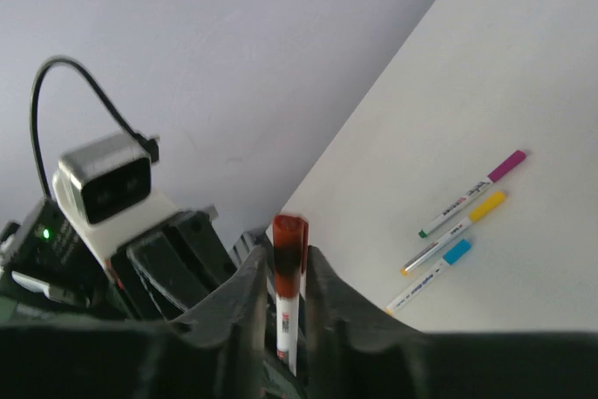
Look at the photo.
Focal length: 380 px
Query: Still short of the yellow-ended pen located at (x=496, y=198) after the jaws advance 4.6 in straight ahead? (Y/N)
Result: Y
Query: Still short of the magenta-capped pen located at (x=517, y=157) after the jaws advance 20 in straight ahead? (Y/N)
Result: N
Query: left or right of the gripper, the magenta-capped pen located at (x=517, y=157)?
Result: Right
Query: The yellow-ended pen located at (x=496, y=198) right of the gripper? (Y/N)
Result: Y
